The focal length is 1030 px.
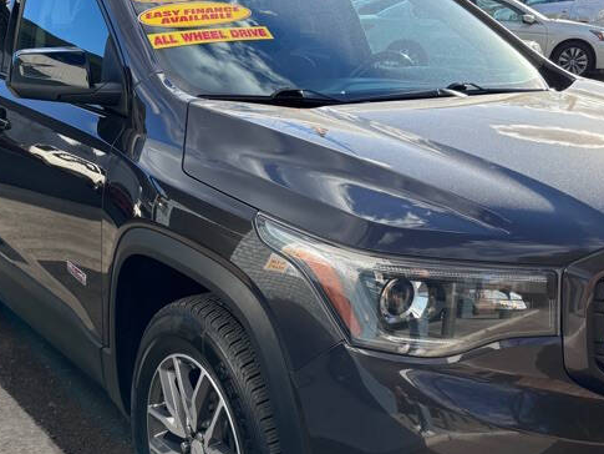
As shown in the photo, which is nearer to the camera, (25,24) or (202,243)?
(202,243)

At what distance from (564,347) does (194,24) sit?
1.72m

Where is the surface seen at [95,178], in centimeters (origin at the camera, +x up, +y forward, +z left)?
(15, 321, 64)

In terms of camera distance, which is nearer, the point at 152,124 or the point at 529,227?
the point at 529,227

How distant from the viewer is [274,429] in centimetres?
242

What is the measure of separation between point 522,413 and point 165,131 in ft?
4.38

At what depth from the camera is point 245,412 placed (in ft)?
8.13

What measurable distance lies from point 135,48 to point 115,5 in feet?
0.81

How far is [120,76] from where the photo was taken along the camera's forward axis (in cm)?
319

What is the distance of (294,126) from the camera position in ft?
9.04

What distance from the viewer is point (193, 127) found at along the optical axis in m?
2.86

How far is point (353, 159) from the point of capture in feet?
8.28

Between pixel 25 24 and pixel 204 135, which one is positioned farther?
pixel 25 24

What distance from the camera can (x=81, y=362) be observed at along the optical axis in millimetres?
3553

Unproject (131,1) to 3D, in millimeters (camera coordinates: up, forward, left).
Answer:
(721, 3351, 546)

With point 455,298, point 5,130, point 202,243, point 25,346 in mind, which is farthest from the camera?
point 25,346

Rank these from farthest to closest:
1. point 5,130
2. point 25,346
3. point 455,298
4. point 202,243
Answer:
point 25,346 → point 5,130 → point 202,243 → point 455,298

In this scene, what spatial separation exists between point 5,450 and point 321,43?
185cm

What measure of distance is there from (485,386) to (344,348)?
0.31m

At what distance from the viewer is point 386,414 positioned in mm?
2182

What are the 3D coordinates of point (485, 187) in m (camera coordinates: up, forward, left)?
(0.09, 2.40, -0.43)

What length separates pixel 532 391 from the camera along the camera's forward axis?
2145 mm

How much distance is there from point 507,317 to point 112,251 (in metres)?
1.36
